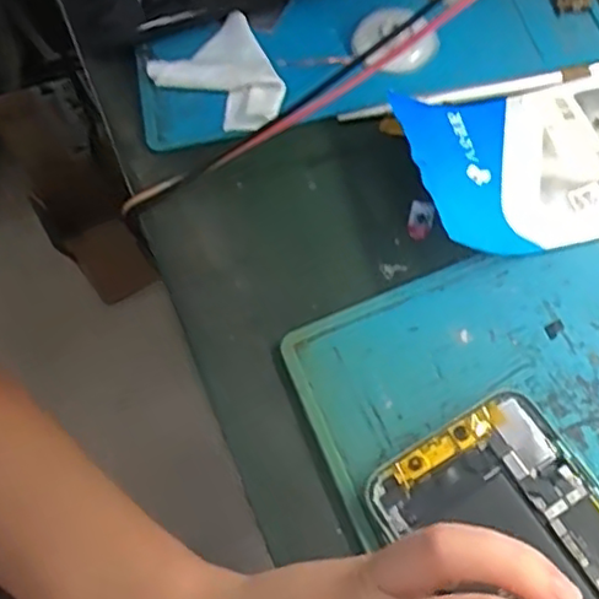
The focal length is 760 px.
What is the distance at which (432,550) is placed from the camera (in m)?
0.222

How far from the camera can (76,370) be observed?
1.304 m

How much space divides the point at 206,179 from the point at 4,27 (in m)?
0.852

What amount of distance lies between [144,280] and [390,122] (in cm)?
87.9

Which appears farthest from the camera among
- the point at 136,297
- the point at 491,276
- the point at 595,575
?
the point at 136,297

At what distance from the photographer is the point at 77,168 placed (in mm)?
1183

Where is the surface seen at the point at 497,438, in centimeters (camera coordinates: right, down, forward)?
(7.5, 5.2, 28.5)

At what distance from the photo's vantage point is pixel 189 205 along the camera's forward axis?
1.170ft

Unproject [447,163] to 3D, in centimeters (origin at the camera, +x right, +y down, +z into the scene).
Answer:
(6.6, -6.1, 33.2)

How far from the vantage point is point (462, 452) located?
28.6cm

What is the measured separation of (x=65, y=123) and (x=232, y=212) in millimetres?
946

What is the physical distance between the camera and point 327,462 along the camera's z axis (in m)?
0.295

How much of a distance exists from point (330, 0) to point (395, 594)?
0.303 metres

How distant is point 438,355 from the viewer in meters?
0.310

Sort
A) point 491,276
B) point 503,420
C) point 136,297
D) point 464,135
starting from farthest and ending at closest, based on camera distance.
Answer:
point 136,297 > point 464,135 > point 491,276 > point 503,420

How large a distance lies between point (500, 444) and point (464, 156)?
136mm

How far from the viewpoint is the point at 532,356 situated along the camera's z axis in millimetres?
305

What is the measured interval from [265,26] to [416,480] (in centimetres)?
25.5

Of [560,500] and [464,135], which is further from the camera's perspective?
[464,135]

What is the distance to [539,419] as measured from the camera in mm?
286

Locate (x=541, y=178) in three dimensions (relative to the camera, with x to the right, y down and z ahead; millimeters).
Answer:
(113, -56, 342)

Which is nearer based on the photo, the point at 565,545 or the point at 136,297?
the point at 565,545

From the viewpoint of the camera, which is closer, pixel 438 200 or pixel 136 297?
pixel 438 200
